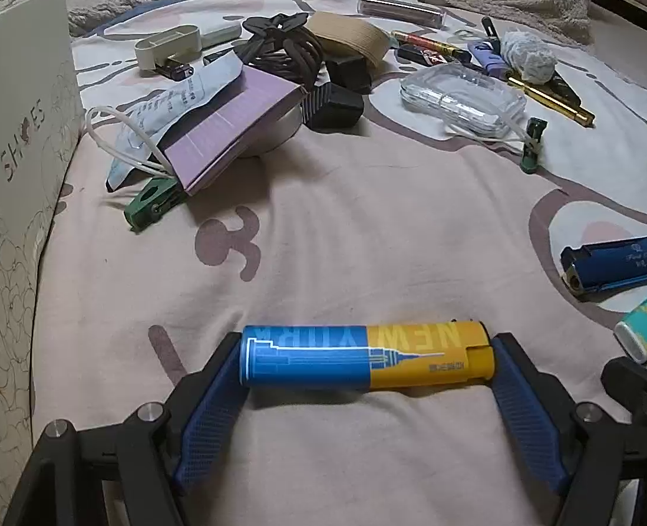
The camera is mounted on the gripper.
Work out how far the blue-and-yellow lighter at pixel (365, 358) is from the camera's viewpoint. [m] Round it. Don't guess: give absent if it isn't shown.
0.10 m
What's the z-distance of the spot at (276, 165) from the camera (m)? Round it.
0.17 m
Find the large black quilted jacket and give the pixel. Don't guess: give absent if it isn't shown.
absent
